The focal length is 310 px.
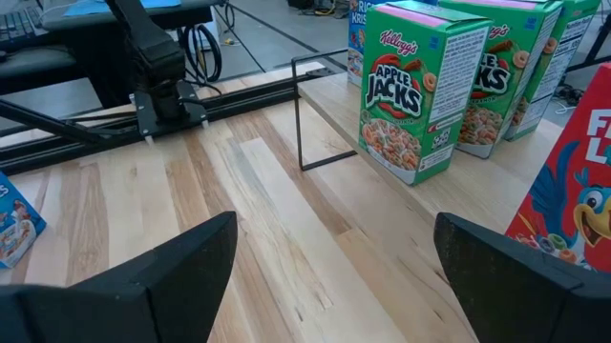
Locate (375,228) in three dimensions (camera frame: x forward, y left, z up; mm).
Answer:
(411, -87, -72)

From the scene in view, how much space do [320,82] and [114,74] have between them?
0.757 m

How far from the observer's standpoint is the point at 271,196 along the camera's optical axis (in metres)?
0.466

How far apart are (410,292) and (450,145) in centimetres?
18.1

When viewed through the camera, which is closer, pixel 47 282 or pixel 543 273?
pixel 543 273

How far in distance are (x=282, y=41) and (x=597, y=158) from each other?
393.3 cm

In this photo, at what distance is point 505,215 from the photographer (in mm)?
225

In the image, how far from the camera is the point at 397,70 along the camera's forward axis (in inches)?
8.47

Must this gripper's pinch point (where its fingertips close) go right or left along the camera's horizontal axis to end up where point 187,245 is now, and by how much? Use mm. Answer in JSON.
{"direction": "left", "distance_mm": 41}

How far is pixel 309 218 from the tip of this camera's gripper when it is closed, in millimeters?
323

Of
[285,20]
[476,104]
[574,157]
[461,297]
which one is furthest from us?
[285,20]

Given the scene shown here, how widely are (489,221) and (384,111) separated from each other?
112 millimetres

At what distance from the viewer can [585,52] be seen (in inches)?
109.76

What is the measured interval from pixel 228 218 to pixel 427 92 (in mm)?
158

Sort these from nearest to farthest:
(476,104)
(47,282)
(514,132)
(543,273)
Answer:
(543,273) < (476,104) < (514,132) < (47,282)

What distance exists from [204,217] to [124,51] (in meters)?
0.690

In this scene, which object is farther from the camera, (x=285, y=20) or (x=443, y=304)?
(x=285, y=20)

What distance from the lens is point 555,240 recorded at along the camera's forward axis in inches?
6.69

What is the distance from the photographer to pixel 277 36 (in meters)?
3.838

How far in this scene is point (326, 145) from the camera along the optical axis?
562mm

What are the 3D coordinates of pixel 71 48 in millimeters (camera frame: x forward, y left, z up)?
(797, 624, 329)

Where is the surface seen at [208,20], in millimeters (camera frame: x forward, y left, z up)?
(949, 314, 476)

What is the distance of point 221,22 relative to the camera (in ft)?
14.399

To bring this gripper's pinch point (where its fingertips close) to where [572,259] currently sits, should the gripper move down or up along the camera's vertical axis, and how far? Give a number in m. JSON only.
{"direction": "down", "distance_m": 0.027}

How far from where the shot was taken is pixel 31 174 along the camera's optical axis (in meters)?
0.527

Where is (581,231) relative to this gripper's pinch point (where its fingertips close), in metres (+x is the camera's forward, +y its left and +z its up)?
(0.045, -0.126, -0.010)
